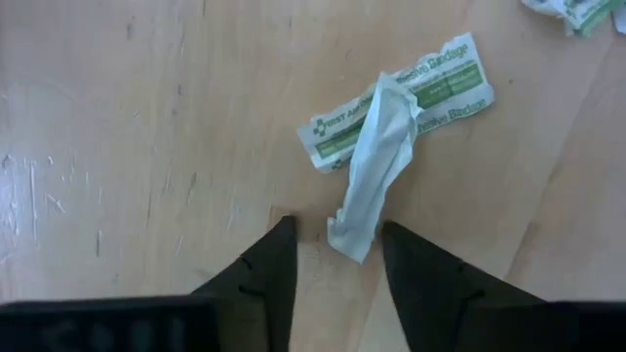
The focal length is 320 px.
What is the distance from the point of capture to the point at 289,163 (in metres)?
0.101

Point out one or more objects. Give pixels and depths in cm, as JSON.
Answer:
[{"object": "green-printed packet", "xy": [450, 85], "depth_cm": 9.1}, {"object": "twisted white strip", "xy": [377, 160], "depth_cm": 9.6}]

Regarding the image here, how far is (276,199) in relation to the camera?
10.5 cm

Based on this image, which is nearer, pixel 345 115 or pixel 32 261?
pixel 345 115

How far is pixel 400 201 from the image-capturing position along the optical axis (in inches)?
4.10

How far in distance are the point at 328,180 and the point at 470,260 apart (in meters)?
0.058

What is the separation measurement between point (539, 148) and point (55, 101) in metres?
0.150

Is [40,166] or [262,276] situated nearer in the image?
[262,276]

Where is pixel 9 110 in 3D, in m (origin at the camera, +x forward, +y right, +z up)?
(0.098, -0.096, 0.022)

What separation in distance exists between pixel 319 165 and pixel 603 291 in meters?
0.112

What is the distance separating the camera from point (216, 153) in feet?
0.330

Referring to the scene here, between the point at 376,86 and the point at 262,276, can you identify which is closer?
the point at 262,276

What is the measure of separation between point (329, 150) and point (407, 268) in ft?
0.135

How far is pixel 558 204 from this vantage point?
0.338ft

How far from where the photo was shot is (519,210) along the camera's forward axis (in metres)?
0.104

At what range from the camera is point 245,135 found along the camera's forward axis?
9.8 cm

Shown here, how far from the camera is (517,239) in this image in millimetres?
107

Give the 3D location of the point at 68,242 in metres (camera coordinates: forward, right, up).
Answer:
(0.112, -0.089, -0.023)
